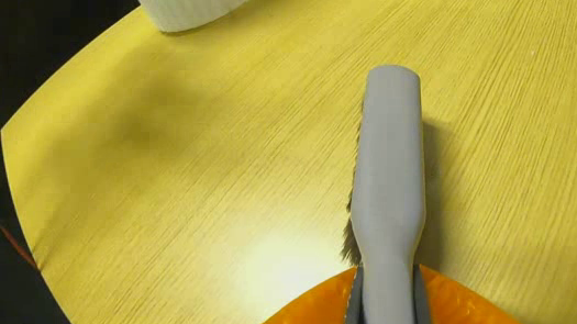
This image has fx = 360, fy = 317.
Prompt: How far off is the surface at (190, 28) from the surface at (500, 197) (inches)? A rough figure will do.
Response: Approx. 15 in

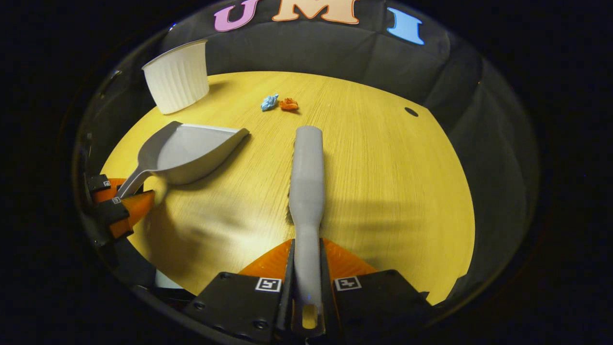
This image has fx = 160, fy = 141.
Prompt: How far off is the surface at (280, 272) from the surface at (415, 172) (inches)? A rough figure will do.
Response: Approx. 11 in

